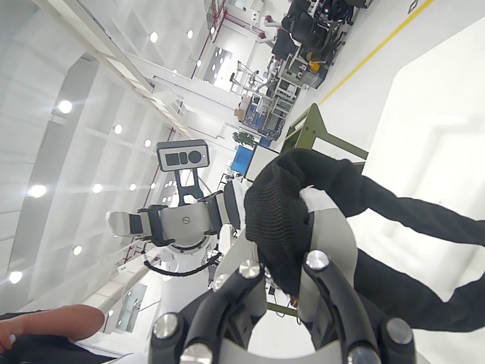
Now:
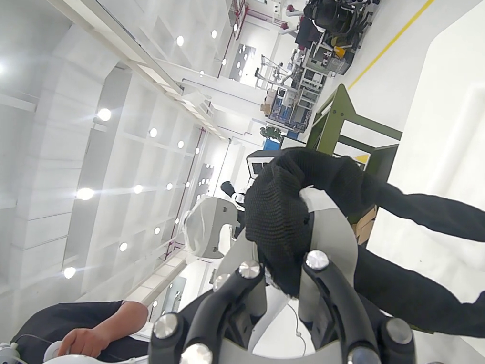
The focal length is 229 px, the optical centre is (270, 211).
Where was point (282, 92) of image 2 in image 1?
[257, 99]
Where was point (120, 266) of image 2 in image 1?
[73, 271]
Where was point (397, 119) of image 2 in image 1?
[364, 138]
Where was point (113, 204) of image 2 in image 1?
[68, 204]
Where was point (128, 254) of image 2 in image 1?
[83, 258]
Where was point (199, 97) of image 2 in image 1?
[170, 96]
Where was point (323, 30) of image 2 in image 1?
[299, 44]
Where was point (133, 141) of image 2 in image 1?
[95, 137]
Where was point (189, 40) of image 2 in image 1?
[163, 37]
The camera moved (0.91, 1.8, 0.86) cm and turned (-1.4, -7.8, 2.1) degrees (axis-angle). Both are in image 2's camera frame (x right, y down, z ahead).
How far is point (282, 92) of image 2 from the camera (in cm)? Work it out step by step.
Same point in image 1: (257, 99)
Lens distortion: small
Without the rotation = (257, 99) rotated by (1.4, 7.8, -2.1) degrees = (284, 92)
Shift in x = 284 - 282 = 2 px, too small to triangulate
Estimated depth ≈ 517.7 cm
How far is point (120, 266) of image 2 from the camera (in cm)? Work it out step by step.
Same point in image 1: (73, 271)
Lens distortion: too large to triangulate
Estimated depth ≈ 513.0 cm
